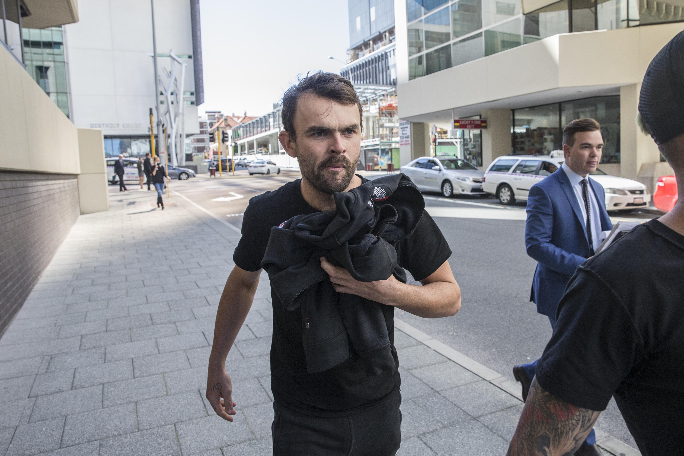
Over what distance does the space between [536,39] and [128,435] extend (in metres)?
21.8

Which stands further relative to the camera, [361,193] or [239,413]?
[239,413]

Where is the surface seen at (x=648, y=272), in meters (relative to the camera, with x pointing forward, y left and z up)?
(1.02, -0.59, -0.09)

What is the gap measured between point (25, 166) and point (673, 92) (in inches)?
316

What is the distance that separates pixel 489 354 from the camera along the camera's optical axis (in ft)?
15.1

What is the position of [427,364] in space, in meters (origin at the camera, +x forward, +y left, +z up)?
(4.32, -0.70, -1.12)

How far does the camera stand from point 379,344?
1.57 meters

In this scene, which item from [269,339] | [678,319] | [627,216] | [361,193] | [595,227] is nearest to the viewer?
[678,319]

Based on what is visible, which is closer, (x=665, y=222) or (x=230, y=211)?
(x=665, y=222)

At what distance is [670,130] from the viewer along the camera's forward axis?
106 centimetres

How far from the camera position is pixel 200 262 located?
8.94 meters

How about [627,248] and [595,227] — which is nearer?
[627,248]

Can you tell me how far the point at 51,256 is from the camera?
940 cm

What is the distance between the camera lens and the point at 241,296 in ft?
7.04

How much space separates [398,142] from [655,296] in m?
55.9

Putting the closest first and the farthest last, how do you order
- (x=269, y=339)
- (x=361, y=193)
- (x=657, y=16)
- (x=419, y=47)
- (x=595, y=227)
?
(x=361, y=193), (x=595, y=227), (x=269, y=339), (x=657, y=16), (x=419, y=47)

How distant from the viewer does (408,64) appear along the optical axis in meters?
29.0

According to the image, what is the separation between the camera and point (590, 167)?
128 inches

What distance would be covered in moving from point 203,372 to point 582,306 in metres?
3.68

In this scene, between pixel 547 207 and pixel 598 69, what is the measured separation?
17.8 m

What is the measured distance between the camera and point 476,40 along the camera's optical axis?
2364 cm

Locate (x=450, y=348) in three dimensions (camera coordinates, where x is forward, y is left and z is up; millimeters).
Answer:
(4688, -967, -1070)

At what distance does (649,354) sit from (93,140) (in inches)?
763
